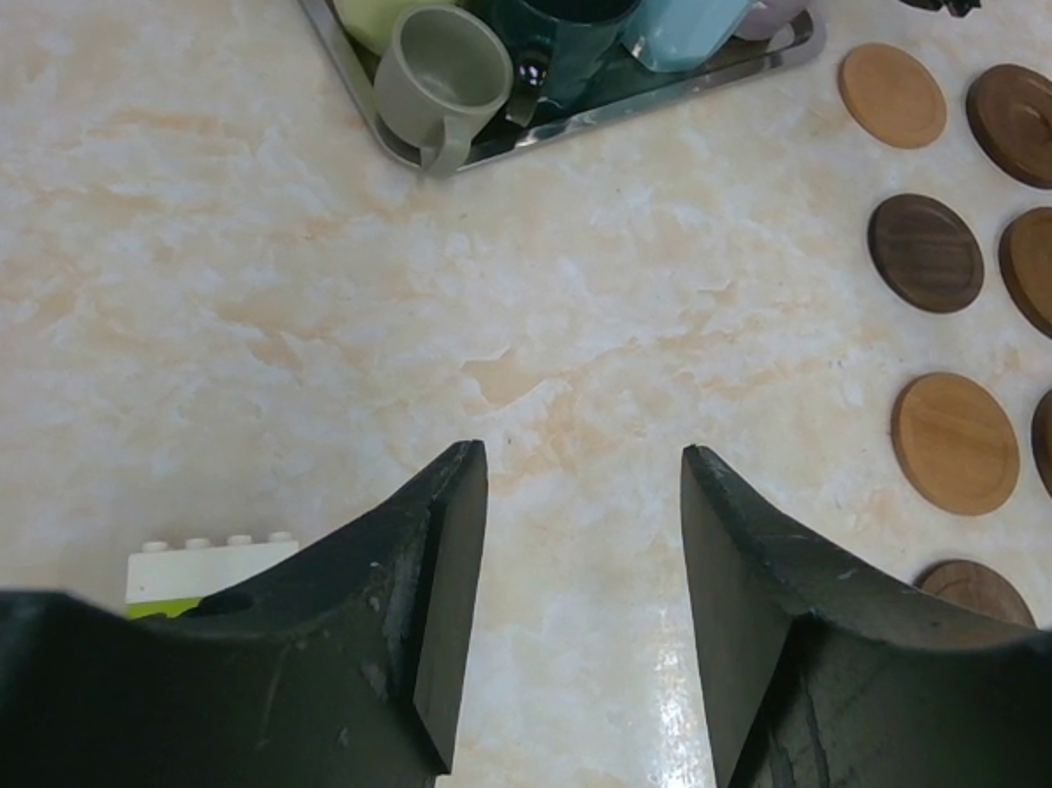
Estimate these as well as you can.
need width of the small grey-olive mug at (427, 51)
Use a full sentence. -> For the small grey-olive mug at (427, 51), the width is 5.8 cm.
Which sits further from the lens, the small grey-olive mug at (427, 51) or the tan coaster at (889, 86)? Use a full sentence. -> Between the tan coaster at (889, 86) and the small grey-olive mug at (427, 51), the object deeper in the scene is the tan coaster.
